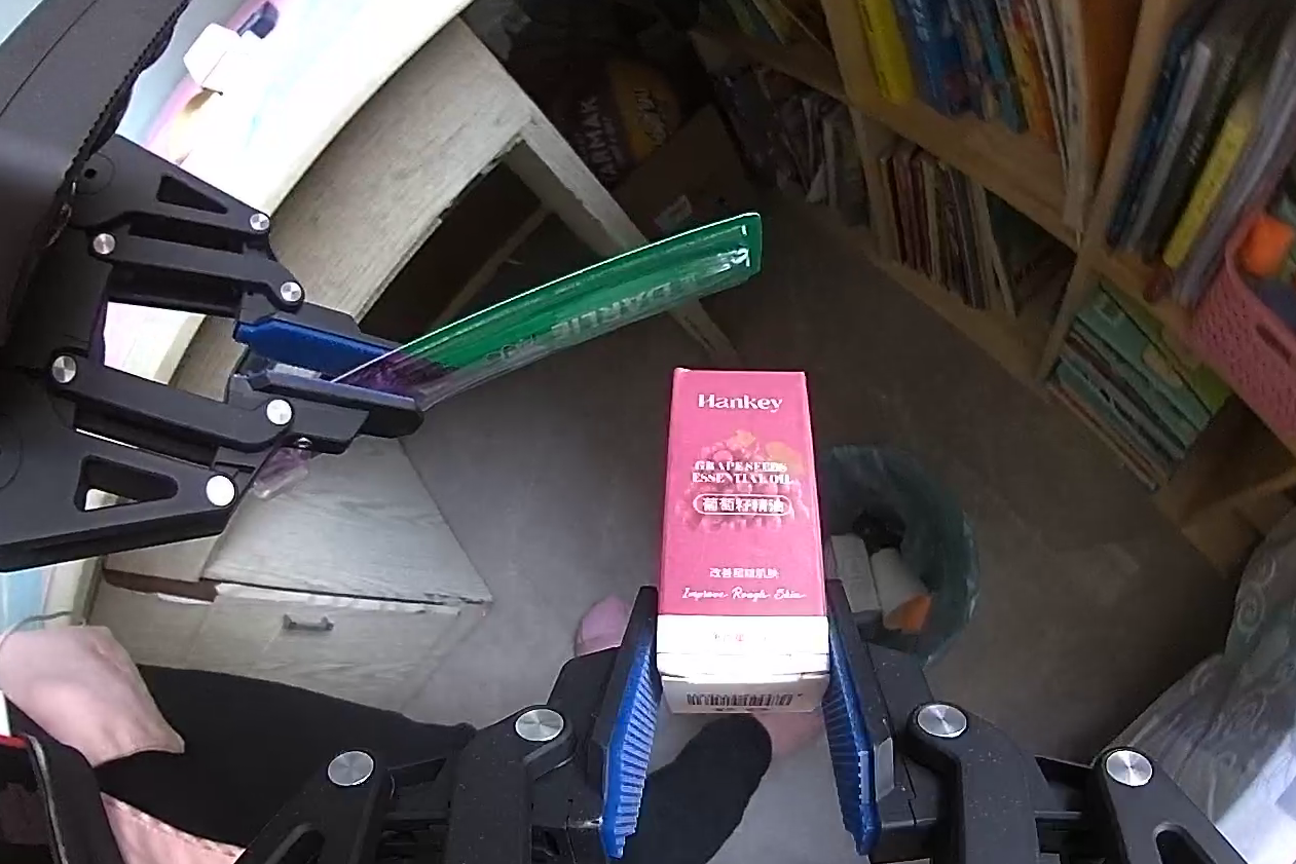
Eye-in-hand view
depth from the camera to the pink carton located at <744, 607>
About 102 millimetres.
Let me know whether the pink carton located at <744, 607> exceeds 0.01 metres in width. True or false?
True
